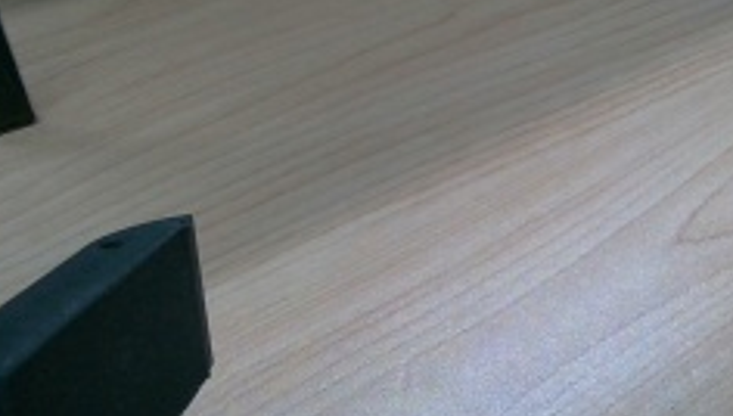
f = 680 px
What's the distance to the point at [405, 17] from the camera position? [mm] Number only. 208
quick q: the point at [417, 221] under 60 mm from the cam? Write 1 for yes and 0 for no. 0
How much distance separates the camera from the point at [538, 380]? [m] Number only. 0.111
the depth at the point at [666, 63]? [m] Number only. 0.174
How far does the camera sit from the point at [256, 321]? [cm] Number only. 12.8
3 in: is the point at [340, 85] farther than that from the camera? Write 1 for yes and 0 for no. 1
